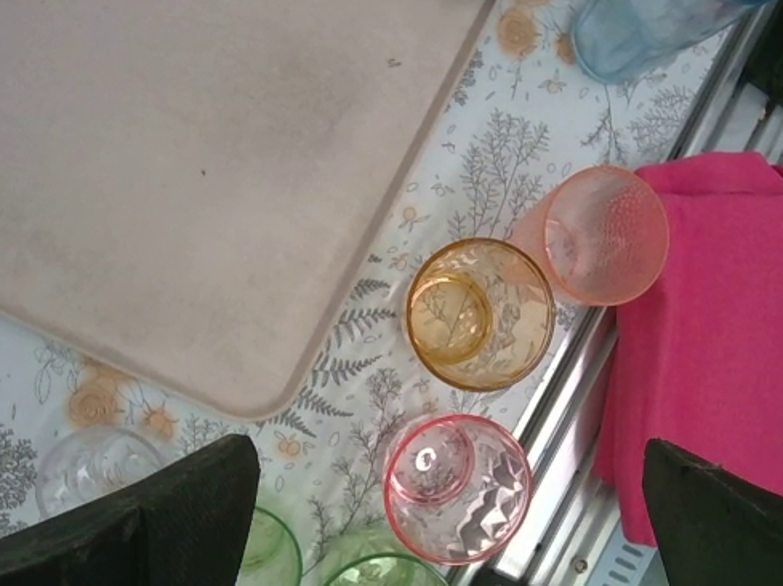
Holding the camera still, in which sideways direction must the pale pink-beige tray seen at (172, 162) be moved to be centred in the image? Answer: Right.
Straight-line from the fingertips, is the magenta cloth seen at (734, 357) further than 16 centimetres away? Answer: Yes.
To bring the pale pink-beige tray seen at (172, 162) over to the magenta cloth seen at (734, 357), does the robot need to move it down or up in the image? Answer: Down.
